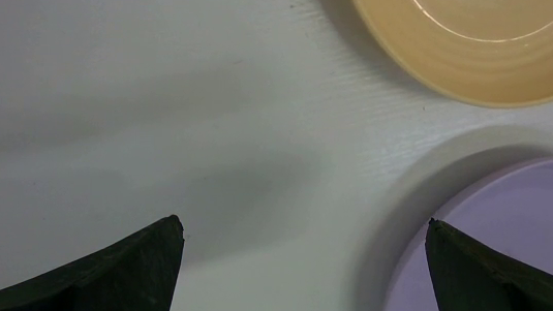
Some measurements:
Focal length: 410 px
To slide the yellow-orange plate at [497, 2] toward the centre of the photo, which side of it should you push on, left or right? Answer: right
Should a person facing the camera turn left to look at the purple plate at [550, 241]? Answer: yes
